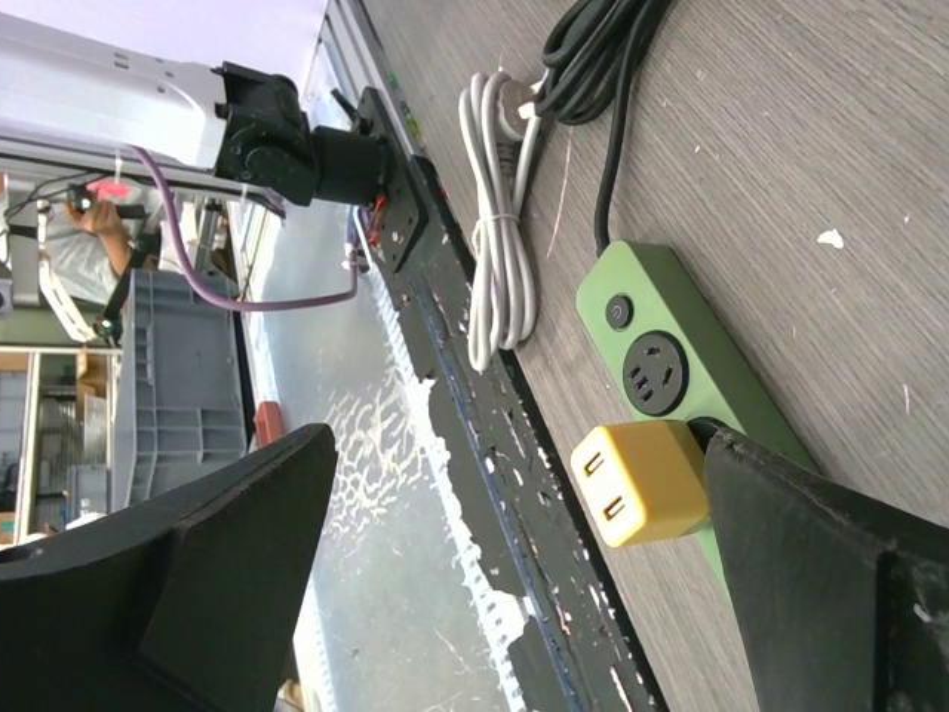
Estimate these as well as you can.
### In which direction, right or left, would the green power strip travel across the frame if it were brought toward the middle?
left

### The green power strip would linger in the frame longest under a pan in which direction, left or right?
right

